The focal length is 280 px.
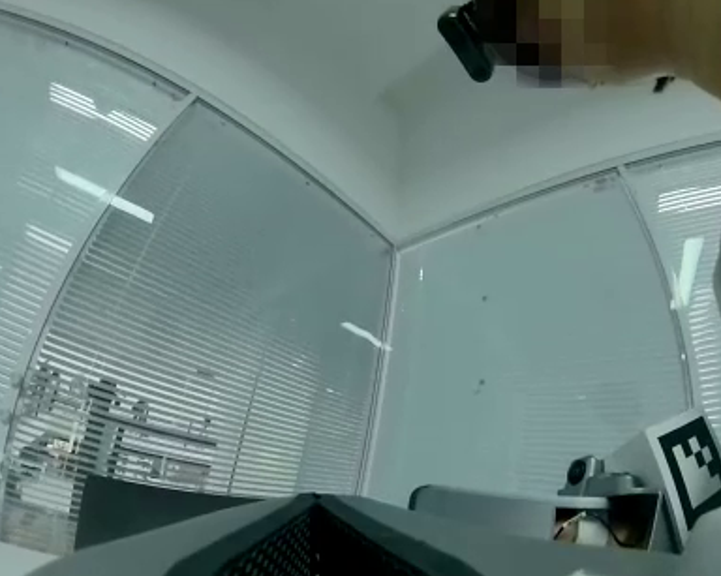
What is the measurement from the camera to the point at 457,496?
11.5 centimetres

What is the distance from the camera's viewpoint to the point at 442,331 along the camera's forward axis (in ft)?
4.09

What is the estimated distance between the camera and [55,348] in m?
0.47

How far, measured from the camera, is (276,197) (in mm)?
1180

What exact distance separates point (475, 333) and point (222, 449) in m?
1.04

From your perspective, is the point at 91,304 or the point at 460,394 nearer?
the point at 91,304

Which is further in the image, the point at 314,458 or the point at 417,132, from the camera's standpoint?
the point at 417,132

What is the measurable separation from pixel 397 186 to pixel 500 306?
45.77 inches

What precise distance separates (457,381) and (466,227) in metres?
0.80

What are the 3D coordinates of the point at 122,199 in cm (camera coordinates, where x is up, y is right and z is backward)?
(31.9, -71.7, -71.6)

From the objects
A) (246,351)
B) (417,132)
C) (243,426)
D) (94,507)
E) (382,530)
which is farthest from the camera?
(417,132)

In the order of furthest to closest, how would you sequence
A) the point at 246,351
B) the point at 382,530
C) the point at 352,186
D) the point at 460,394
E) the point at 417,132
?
the point at 417,132 → the point at 352,186 → the point at 460,394 → the point at 246,351 → the point at 382,530

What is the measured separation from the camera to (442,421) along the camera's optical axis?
3.341 feet

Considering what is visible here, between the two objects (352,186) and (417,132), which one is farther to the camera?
(417,132)

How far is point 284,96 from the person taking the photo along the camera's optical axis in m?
1.39

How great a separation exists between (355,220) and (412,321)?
0.60 m

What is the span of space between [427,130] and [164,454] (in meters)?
2.52

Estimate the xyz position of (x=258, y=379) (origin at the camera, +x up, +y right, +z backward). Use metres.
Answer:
(-0.303, -0.344, -0.873)

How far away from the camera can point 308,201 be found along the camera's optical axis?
1313 mm

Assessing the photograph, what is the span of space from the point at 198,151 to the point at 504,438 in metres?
1.51

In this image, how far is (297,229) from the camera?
1209mm

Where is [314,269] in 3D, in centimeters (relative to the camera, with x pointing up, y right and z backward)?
(8.3, -19.4, -121.4)

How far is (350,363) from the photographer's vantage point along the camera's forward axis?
3.975 ft
